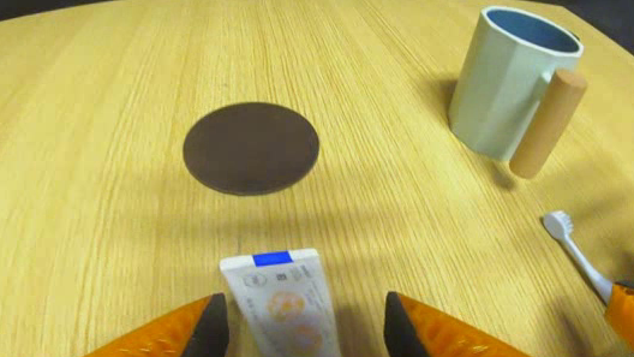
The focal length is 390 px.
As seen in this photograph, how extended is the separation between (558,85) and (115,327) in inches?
9.68

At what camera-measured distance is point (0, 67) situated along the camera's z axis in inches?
10.77

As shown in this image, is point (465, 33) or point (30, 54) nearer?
point (30, 54)

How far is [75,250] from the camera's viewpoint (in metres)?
0.166

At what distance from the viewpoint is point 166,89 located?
0.863ft

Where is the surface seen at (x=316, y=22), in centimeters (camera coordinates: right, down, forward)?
(0.0, -17.6, 35.3)

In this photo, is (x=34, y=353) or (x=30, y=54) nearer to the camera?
(x=34, y=353)

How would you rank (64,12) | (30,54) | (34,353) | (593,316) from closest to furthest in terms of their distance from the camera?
(34,353), (593,316), (30,54), (64,12)

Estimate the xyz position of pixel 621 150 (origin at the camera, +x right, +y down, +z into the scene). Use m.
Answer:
(0.259, -0.018, 0.251)

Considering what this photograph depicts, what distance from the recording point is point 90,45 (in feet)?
0.983

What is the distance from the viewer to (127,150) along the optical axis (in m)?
0.218

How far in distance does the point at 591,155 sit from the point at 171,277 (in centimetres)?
29.9

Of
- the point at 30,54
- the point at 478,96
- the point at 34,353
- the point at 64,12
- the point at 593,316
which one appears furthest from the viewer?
the point at 64,12

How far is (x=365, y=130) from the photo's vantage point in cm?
24.9

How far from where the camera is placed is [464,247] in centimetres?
19.1

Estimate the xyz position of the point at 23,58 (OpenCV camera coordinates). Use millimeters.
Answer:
(-296, -128, 285)

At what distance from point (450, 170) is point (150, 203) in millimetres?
178

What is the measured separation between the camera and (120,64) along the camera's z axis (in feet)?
0.917

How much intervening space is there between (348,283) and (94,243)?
12.9 centimetres

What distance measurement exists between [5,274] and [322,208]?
7.12 inches

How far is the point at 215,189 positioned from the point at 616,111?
1.216ft

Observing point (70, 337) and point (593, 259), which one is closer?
point (70, 337)

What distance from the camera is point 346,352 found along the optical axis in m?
0.152
